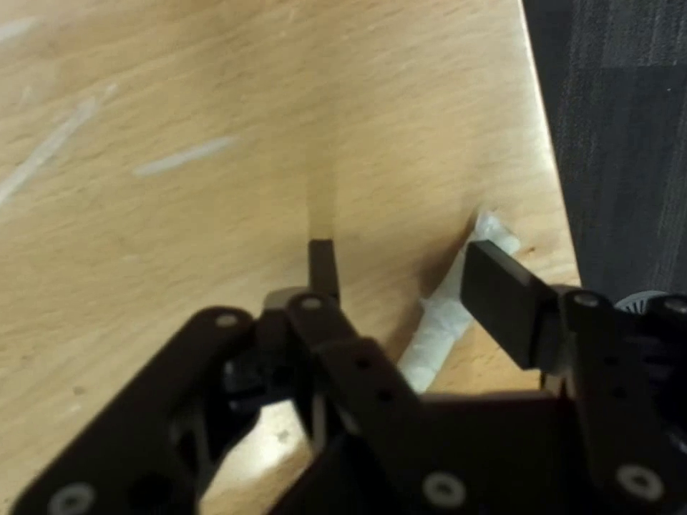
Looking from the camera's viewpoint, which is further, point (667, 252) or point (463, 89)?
point (667, 252)

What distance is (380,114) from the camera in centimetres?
15.2

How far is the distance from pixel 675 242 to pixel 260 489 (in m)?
1.229

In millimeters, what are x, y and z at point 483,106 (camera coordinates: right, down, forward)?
(41, -44, 154)

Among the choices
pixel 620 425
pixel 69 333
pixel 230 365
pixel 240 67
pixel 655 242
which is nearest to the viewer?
pixel 620 425

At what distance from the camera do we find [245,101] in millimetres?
147

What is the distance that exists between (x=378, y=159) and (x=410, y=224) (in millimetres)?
23

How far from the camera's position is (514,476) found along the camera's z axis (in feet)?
0.255

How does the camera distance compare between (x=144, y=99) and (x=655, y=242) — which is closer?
(x=144, y=99)

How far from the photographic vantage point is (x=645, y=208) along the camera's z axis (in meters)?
1.128

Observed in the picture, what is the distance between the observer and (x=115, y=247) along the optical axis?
159 mm

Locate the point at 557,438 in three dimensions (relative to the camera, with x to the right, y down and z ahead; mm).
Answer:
(34, 29, 86)

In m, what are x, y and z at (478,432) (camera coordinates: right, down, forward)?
(0.022, 0.029, 0.087)

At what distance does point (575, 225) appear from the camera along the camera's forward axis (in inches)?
44.51

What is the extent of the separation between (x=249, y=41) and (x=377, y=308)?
0.091 meters

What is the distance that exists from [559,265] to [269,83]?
0.110m

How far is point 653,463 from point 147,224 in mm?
137

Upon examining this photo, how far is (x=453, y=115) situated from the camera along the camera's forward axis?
0.506 feet

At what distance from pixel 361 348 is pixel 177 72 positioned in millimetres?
94

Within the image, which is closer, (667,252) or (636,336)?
(636,336)

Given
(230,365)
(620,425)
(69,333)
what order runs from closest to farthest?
(620,425) → (230,365) → (69,333)

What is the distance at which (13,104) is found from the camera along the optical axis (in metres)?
0.142

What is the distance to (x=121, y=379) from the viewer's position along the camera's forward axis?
6.95 inches
